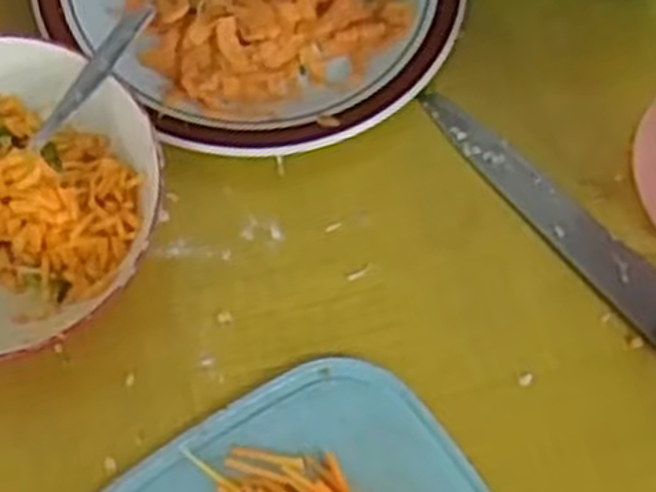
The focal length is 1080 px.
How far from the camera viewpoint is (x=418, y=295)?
22.67 inches

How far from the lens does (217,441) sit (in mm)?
530

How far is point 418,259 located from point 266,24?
0.156m

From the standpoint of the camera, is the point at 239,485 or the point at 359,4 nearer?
the point at 239,485

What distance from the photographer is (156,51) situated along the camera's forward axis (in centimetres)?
59.4

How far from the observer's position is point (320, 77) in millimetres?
603

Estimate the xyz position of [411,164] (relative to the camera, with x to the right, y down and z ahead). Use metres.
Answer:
(0.046, -0.045, 0.603)

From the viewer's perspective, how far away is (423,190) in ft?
1.965

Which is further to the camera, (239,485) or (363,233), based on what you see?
(363,233)

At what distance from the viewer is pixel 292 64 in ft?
1.979

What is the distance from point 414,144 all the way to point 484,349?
12.2 cm

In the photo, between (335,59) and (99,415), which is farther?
(335,59)

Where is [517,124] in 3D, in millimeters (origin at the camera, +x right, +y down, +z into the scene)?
(107, -69, 621)

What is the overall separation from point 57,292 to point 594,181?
0.975 feet

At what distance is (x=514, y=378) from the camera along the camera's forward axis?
55.9 cm

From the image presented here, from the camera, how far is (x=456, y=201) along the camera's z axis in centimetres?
59.7

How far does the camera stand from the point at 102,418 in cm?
53.0

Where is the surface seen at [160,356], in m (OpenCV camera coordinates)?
(-0.085, 0.056, 0.545)

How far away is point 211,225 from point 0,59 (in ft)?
0.469

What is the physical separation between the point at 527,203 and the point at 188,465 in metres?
0.230

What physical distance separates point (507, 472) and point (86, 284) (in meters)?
0.228
